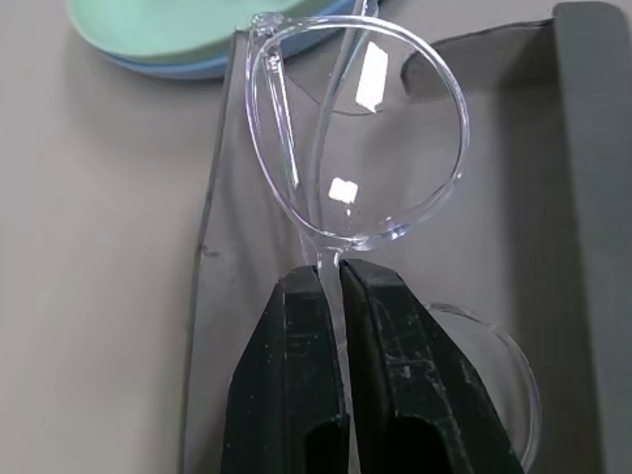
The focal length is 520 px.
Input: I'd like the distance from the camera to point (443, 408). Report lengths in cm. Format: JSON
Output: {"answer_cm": 6.3}
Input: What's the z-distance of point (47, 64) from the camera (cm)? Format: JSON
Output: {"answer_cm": 21.0}
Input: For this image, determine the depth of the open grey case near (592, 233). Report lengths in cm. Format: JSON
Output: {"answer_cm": 10.1}
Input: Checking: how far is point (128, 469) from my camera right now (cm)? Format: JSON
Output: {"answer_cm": 13.4}
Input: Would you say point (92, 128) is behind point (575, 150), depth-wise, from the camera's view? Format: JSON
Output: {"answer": true}
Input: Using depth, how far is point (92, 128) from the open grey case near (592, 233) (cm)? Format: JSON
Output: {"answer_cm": 16.7}
